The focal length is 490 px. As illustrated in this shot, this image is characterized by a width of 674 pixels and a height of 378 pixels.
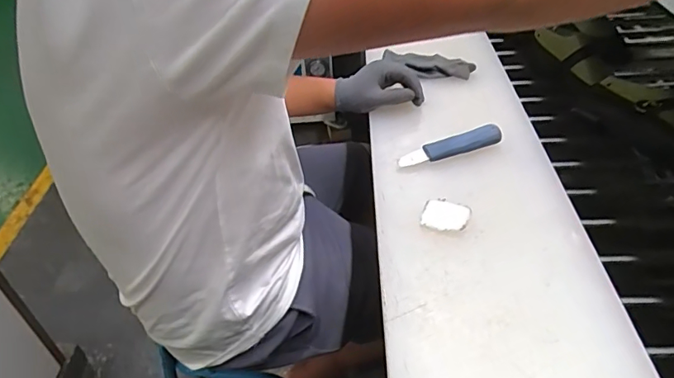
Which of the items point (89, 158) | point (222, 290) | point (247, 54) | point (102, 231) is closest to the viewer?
point (247, 54)

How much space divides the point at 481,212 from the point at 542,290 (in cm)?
12.1

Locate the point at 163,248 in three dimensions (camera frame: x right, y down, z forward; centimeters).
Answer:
(-19.8, 6.8, 56.1)

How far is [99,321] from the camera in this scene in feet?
4.514

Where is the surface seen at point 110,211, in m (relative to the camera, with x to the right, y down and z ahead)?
(-0.243, 0.024, 0.524)

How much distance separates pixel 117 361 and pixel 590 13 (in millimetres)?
1420

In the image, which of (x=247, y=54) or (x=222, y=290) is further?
(x=222, y=290)

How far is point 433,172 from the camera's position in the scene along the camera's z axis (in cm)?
67.2

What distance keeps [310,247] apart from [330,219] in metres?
0.085

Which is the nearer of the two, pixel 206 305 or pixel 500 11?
pixel 500 11

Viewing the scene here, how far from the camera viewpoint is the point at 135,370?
1.364 m

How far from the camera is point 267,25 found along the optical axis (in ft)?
1.189

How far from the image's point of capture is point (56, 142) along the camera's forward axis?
480 mm

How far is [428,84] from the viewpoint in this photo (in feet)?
2.757

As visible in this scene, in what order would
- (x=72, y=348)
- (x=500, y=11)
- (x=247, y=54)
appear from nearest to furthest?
(x=500, y=11) < (x=247, y=54) < (x=72, y=348)

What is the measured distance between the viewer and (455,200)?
0.624m

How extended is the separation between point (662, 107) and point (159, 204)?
2.311 feet

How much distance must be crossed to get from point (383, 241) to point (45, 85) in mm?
387

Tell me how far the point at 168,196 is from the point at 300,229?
0.800 ft

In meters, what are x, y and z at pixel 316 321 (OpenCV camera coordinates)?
(-0.029, 0.188, 0.700)

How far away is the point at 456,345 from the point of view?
48.4cm

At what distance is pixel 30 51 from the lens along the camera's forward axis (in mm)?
460

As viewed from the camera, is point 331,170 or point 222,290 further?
point 331,170
